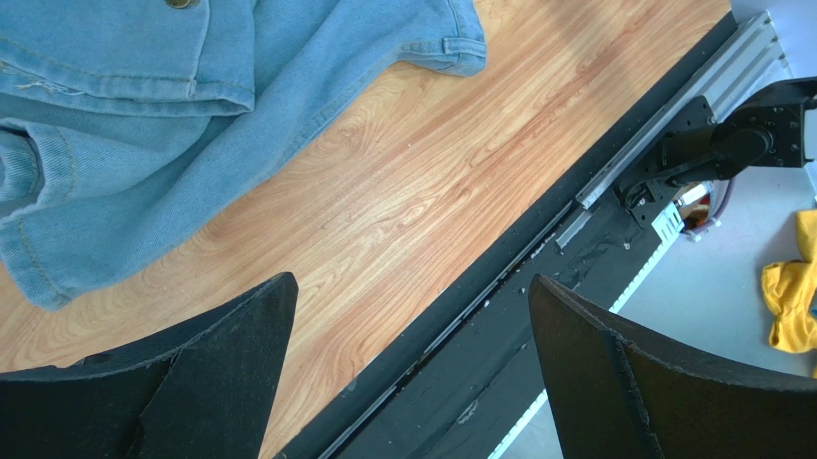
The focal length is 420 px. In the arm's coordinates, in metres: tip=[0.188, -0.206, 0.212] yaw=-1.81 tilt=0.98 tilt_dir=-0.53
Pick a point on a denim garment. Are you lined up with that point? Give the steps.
Denim garment: at (166, 101)
Spot straight below the gripper: (315, 265)
Gap right in the picture ≈ -0.104 m
Gap up in the picture ≈ 0.106 m
Picture right, in the arm's axes = (cos(yaw), sin(yaw)) = (cos(-1.81), sin(-1.81)) = (-0.237, -0.972)
Picture up, in the arm's axes = (-sin(yaw), cos(yaw)) = (0.972, -0.237)
Move = gap right × picture right + gap up × picture up = -0.104 × (-0.237, -0.972) + 0.106 × (0.972, -0.237) = (0.128, 0.076) m
New position = tip + move = (0.188, -0.206) + (0.128, 0.076) = (0.316, -0.130) m
Length of the move = √(0.128² + 0.076²) = 0.149 m
Lined up (within 0.02 m)? 0.149 ≥ 0.02, so no
